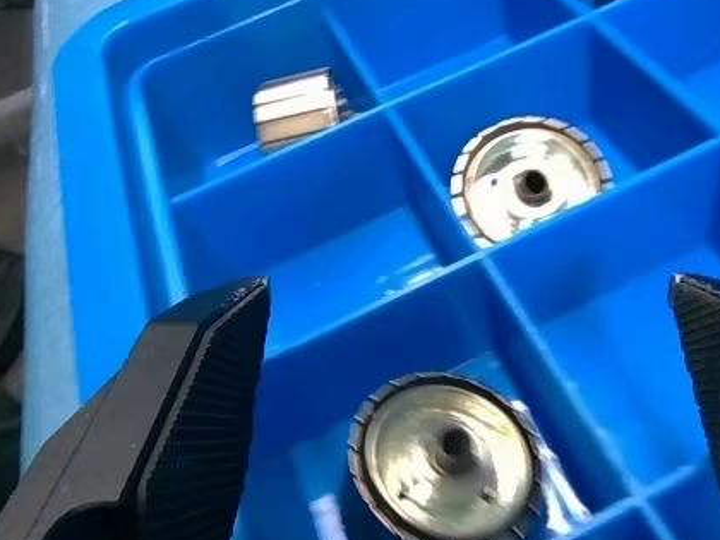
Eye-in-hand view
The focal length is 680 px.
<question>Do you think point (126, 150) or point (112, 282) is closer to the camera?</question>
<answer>Point (112, 282)</answer>
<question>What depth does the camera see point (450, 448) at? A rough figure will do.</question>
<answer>12 cm</answer>
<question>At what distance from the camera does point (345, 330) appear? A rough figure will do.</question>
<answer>13 cm</answer>
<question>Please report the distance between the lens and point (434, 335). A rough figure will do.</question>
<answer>14 cm</answer>
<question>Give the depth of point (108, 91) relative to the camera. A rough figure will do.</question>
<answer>16 cm</answer>
